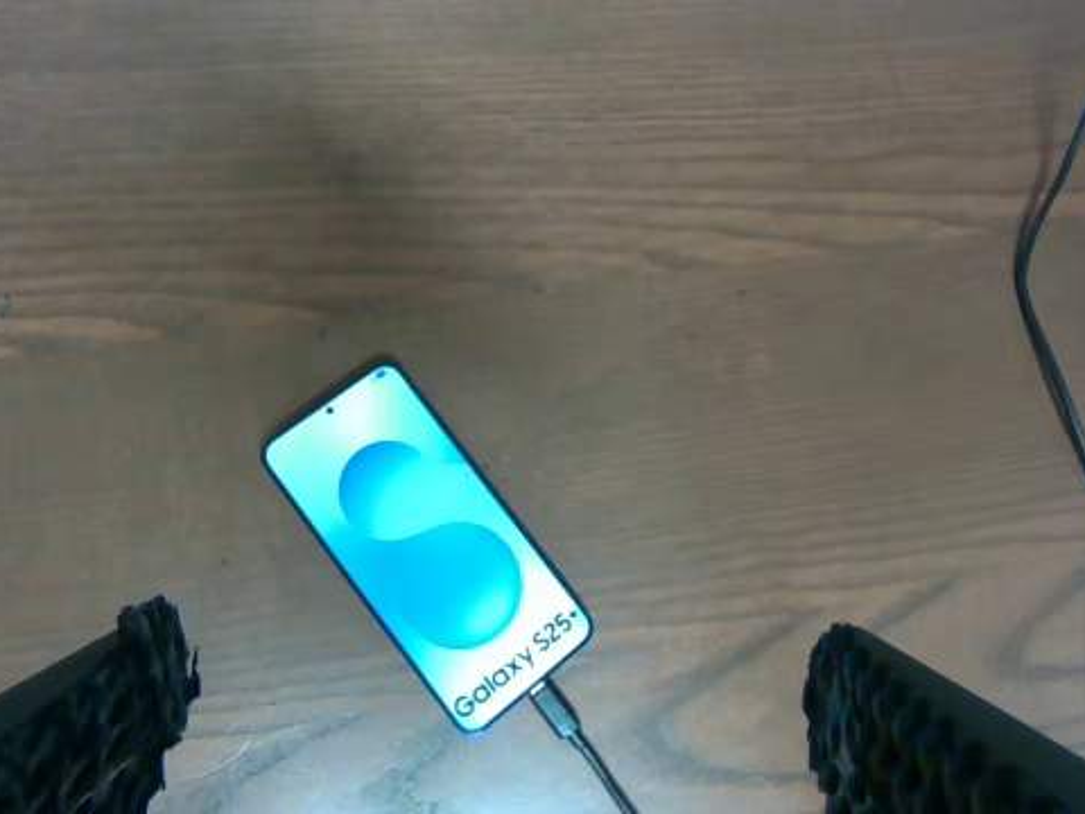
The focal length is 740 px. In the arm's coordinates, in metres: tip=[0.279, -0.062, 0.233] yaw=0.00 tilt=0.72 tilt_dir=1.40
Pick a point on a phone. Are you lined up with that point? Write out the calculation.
Phone: at (464, 591)
Where the gripper would land if it went straight down: (414, 618)
Error right in the image ~ 0.021 m
Error up in the image ~ 0.012 m
Image right, in the arm's axes = (cos(yaw), sin(yaw)) = (cos(0.00), sin(0.00)) = (1.000, 0.000)
Image up, in the arm's axes = (-sin(yaw), cos(yaw)) = (0.000, 1.000)
Move = error right * image right + error up * image up = 0.021 * (1.000, 0.000) + 0.012 * (0.000, 1.000) = (0.021, 0.012) m
Goal = tip + move = (0.279, -0.062) + (0.021, 0.012) = (0.300, -0.050) m
Distance to move = sqrt(0.021**2 + 0.012**2) = 0.024 m
Lined up (within 0.02 m)? 0.024 >= 0.02, so no
